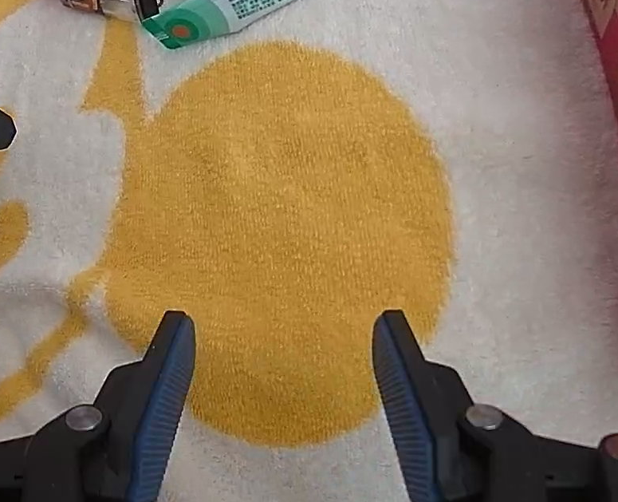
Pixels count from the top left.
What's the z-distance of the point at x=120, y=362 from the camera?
7.3 inches.

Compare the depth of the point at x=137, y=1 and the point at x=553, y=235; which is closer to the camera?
The point at x=553, y=235.

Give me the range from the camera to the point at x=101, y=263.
7.8 inches.

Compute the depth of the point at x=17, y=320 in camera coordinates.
8.2 inches.

